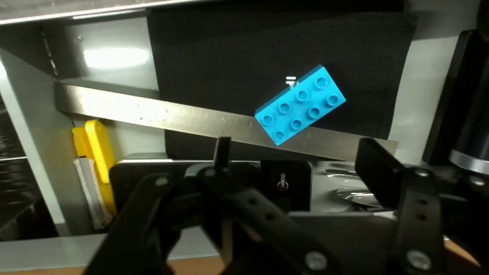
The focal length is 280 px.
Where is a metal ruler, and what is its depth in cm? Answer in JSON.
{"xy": [191, 118], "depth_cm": 24.6}
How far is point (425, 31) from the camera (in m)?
0.253
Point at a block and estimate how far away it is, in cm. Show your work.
Location: (300, 104)
Endpoints: (263, 129), (334, 82)
Apparent size = sqrt((334 - 263)^2 + (129 - 82)^2) = 85 px
Physical size ≈ 6.9 cm
Distance = focal length * physical size / apparent size = 280 * 6.9 / 85 = 22.7 cm
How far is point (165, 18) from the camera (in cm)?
23.2
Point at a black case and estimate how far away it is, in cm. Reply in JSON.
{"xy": [221, 65], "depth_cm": 23.9}
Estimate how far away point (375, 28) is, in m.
0.225
